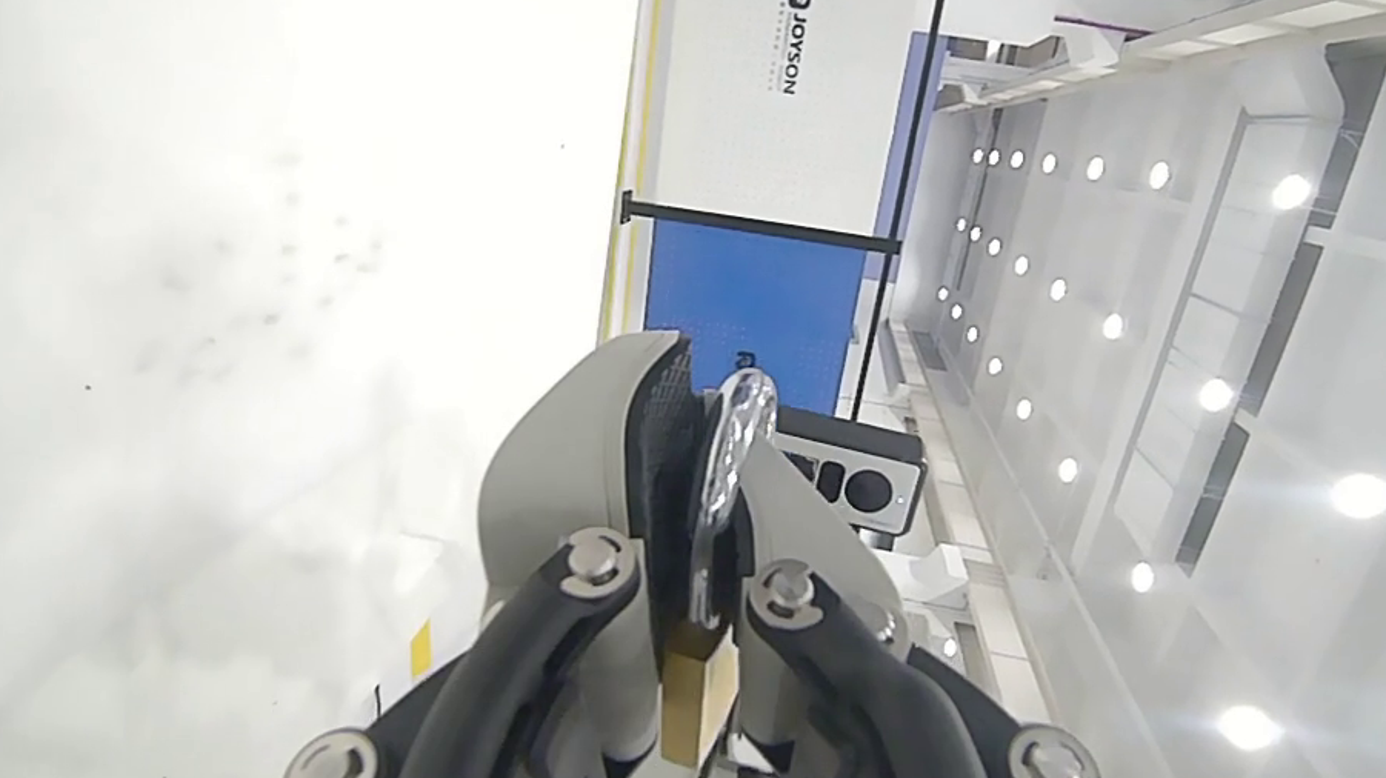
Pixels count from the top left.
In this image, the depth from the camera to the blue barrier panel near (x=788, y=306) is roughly 125 inches.
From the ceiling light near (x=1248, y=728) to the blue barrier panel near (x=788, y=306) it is 276 inches.
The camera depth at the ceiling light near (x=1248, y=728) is 269 inches.
